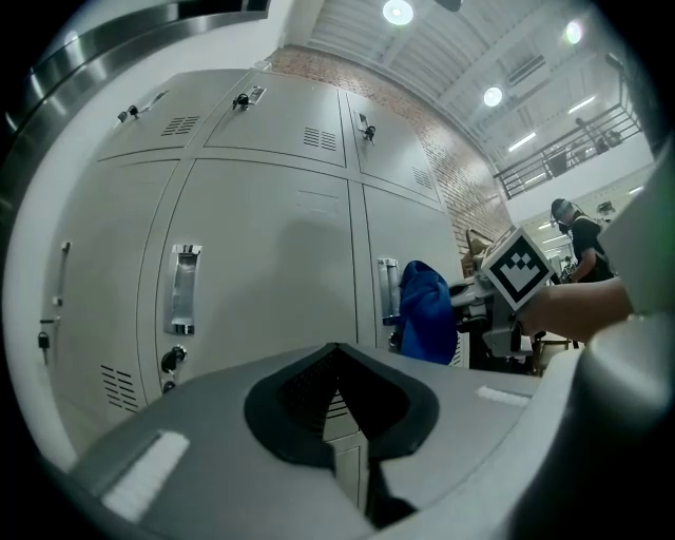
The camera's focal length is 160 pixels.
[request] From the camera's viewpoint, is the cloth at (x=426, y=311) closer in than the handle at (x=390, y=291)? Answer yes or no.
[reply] yes
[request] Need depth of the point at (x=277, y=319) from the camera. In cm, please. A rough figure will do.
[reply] 18 centimeters
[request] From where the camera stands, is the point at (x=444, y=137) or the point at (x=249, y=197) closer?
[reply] the point at (x=249, y=197)
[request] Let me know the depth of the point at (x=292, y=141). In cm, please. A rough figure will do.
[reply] 25 centimeters
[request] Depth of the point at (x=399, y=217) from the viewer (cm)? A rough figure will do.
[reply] 30 centimeters
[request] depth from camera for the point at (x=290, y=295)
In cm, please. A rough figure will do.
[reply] 19 centimeters
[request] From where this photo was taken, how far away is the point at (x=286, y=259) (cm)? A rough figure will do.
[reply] 20 centimeters
